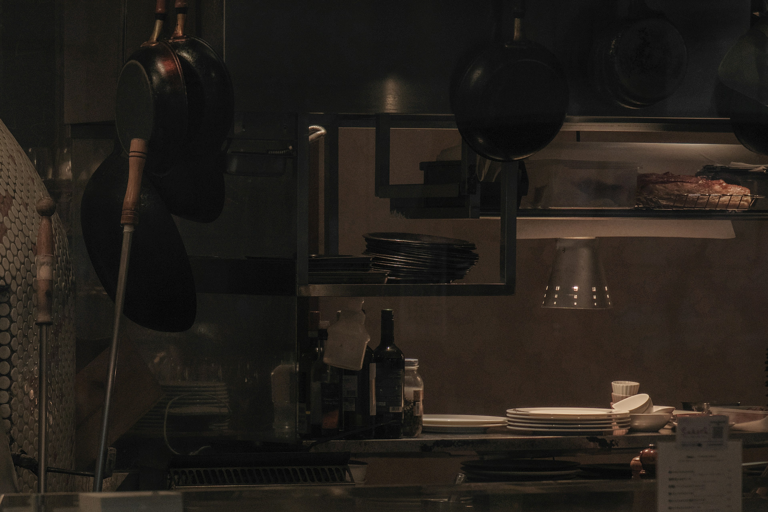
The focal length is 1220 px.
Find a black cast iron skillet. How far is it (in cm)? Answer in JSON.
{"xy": [147, 251], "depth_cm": 242.7}
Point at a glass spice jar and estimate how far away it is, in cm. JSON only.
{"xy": [412, 400], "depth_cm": 284.1}
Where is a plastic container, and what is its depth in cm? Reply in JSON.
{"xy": [580, 183], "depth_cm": 276.7}
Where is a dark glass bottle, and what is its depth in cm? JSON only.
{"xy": [388, 380], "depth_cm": 281.0}
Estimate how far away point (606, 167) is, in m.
2.80
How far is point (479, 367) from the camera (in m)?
3.31
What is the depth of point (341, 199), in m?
3.00
